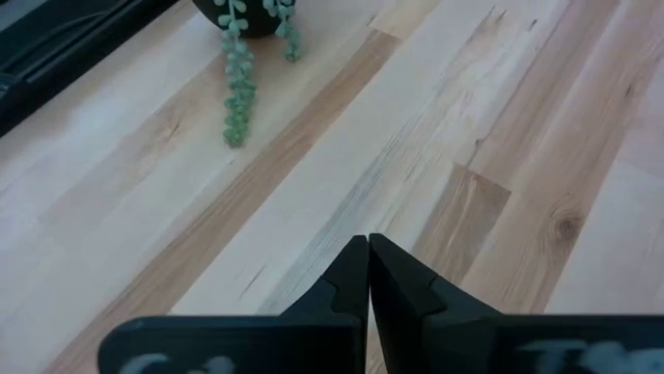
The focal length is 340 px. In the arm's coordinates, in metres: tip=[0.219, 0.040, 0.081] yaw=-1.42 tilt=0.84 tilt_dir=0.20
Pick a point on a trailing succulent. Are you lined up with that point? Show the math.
Trailing succulent: pixel (243, 81)
Where the gripper would land if it went straight down: (362, 302)
Gap right in the image ≈ -0.089 m
Gap up in the image ≈ 0.168 m
Image right, in the arm's axes = (cos(yaw), sin(yaw)) = (cos(-1.42), sin(-1.42)) = (0.150, -0.989)
Image up, in the arm's axes = (-sin(yaw), cos(yaw)) = (0.989, 0.150)
Move = gap right × image right + gap up × image up = -0.089 × (0.150, -0.989) + 0.168 × (0.989, 0.150) = (0.153, 0.113) m
New position = tip + move = (0.219, 0.040) + (0.153, 0.113) = (0.372, 0.153) m
Length of the move = √(0.153² + 0.113²) = 0.190 m
Lined up (within 0.02 m)? 0.190 ≥ 0.02, so no
